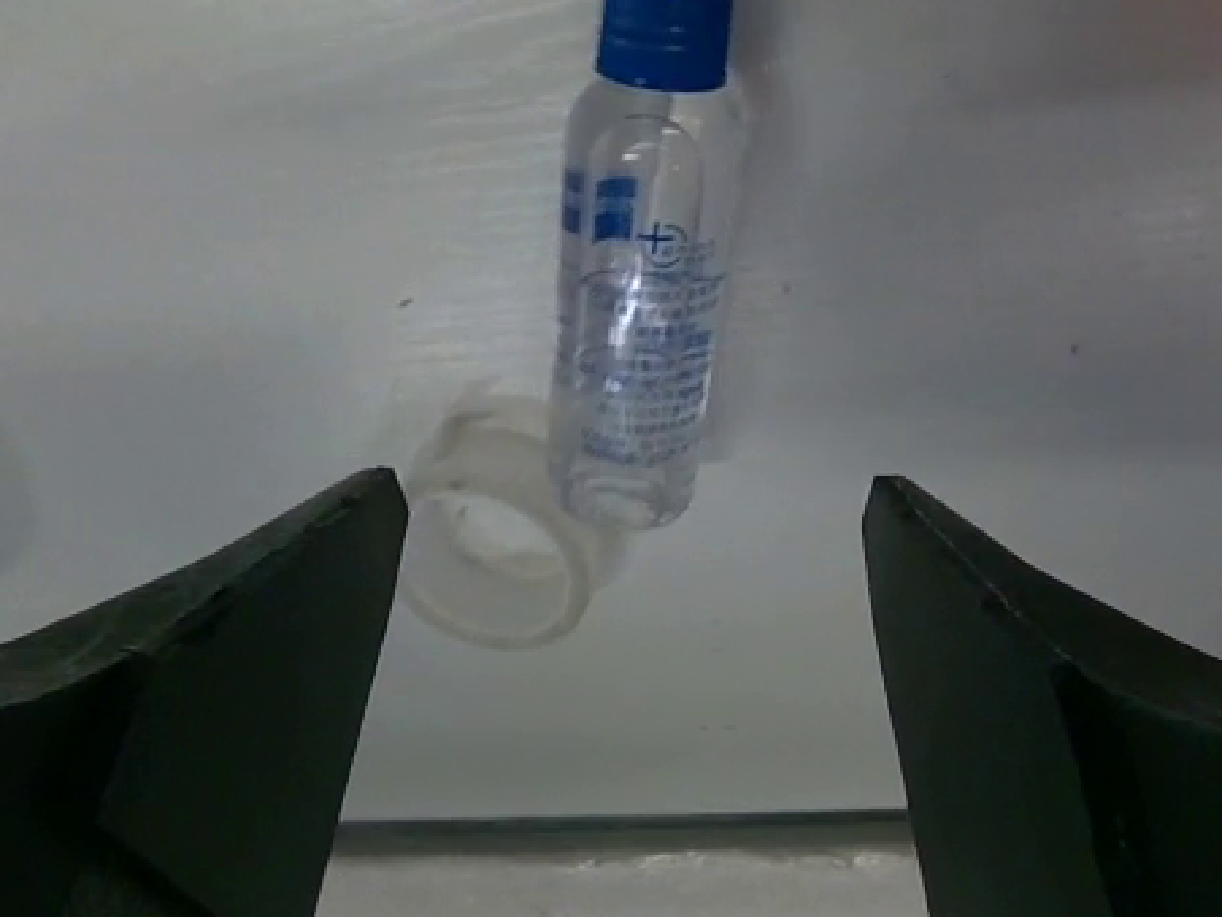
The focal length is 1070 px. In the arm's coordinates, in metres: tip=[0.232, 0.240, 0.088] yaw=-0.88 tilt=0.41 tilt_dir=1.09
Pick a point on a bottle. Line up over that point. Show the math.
Bottle: pixel (633, 493)
Where the gripper would land: (694, 312)
Offset right in the image ≈ -0.012 m
Offset up in the image ≈ -0.042 m
Image right, in the arm's axes = (cos(yaw), sin(yaw)) = (cos(-0.88), sin(-0.88)) = (0.637, -0.771)
Image up, in the arm's axes = (-sin(yaw), cos(yaw)) = (0.771, 0.637)
Move = offset right · image right + offset up · image up = -0.012 · (0.637, -0.771) + (-0.042) · (0.771, 0.637) = (-0.040, -0.018) m
Target = tip + move = (0.232, 0.240) + (-0.040, -0.018) = (0.192, 0.222) m
Distance to move = √((-0.040)² + (-0.018)²) = 0.044 m
Lined up before moving (within 0.02 m)? 0.044 ≥ 0.02, so no
